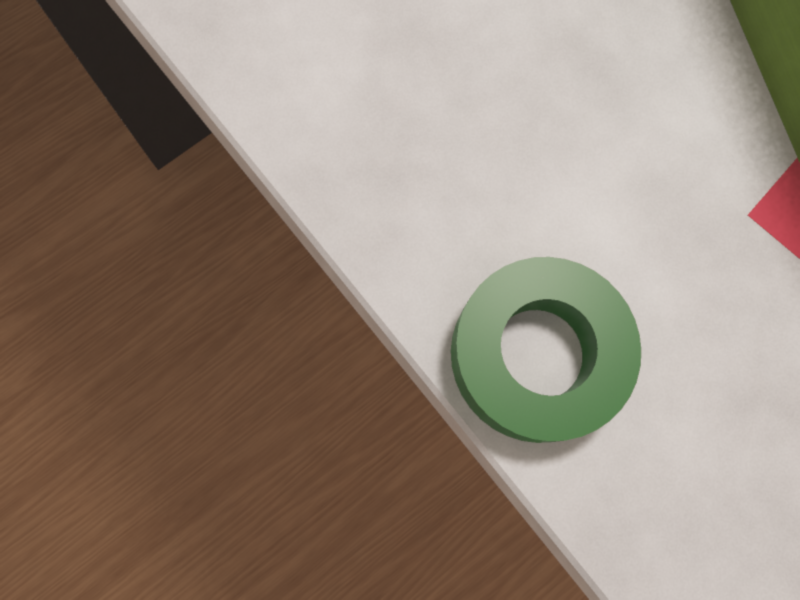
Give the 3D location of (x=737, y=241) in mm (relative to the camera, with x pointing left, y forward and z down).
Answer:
(-124, 284, -22)

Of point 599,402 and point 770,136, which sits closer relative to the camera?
point 599,402

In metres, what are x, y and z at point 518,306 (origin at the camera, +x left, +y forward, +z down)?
(-0.039, 0.256, 0.002)

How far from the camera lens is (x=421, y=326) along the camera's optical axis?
0.894 ft

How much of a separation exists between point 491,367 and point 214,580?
0.867m

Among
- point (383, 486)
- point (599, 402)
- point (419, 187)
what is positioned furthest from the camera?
point (383, 486)

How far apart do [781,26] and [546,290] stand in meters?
0.133

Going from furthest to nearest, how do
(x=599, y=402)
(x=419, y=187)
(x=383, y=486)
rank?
(x=383, y=486) > (x=419, y=187) > (x=599, y=402)

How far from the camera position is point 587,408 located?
0.819 feet

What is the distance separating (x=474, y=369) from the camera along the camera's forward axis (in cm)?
25.1

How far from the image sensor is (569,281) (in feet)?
0.848

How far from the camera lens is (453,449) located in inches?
41.28

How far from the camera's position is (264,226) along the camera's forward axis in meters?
1.104

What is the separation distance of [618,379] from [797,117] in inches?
4.89

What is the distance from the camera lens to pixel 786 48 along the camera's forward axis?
0.919 feet

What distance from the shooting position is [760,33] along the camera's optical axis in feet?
0.958

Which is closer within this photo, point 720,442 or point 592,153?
point 720,442

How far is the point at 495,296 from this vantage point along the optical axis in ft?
0.841

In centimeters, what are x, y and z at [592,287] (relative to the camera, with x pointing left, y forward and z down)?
(-6.4, 25.8, -0.4)

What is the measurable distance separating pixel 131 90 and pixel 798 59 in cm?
80.5

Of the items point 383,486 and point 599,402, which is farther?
point 383,486

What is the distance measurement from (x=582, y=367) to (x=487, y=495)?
0.807 m

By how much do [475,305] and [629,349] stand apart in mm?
53
